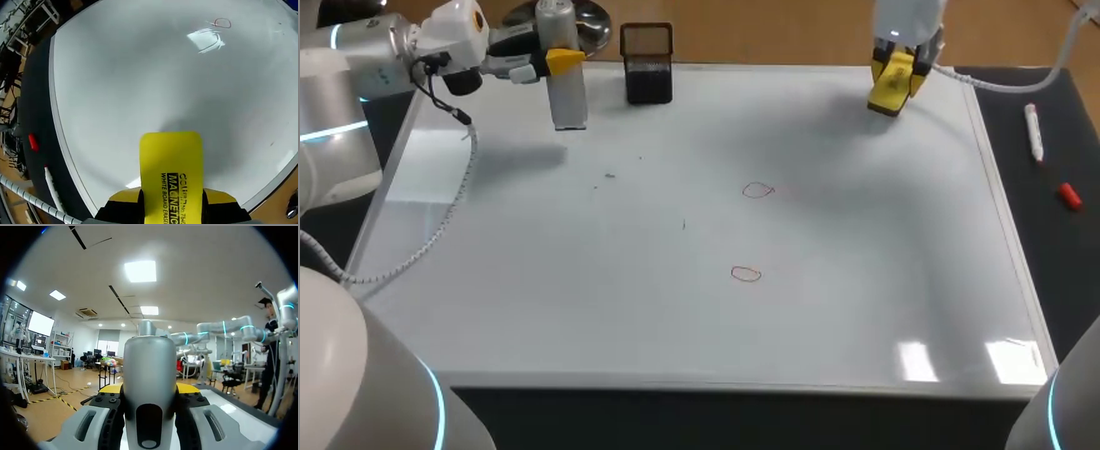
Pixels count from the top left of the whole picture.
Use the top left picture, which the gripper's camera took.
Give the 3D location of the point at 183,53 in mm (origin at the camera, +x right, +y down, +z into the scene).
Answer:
(46, -86, 180)

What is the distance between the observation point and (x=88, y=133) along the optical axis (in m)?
0.18

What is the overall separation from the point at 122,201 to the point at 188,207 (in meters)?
0.05

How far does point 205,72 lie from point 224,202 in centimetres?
15.7

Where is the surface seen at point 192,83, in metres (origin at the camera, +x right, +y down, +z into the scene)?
(0.055, -0.037, 0.166)

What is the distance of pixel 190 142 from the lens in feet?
0.30

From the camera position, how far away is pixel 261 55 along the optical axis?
0.517ft

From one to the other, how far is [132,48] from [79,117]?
0.13m

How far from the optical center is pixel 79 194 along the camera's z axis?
163 mm

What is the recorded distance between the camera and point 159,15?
0.704 ft

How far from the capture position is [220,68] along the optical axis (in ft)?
0.54

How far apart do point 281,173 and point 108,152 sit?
0.25 meters

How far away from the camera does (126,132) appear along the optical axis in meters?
0.17

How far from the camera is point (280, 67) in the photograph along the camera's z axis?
5.74 inches

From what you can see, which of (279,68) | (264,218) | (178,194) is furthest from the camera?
(279,68)

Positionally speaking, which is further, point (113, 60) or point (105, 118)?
point (113, 60)

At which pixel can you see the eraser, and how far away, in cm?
(171,167), 8.8 cm

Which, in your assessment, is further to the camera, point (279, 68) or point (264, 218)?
point (279, 68)
